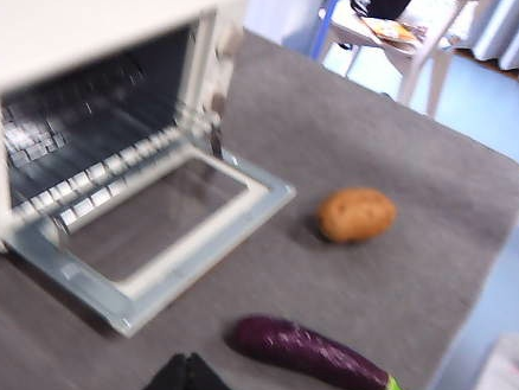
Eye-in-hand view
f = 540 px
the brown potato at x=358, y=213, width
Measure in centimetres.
6.3
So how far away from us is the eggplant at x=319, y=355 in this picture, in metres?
0.484
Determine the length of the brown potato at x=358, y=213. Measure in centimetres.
9.1
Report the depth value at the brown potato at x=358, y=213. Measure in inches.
23.8
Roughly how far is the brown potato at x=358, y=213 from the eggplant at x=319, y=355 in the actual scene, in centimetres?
19.9
